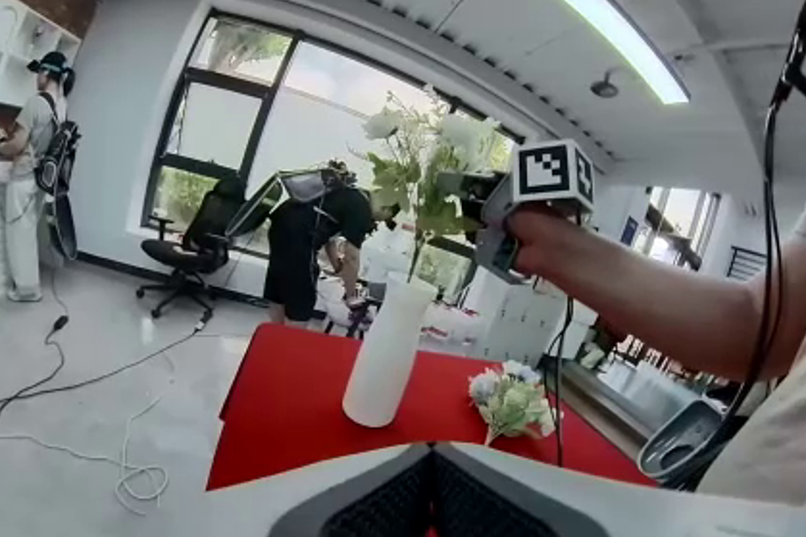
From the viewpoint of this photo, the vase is 16 inches away.
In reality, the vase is 3 inches wide.
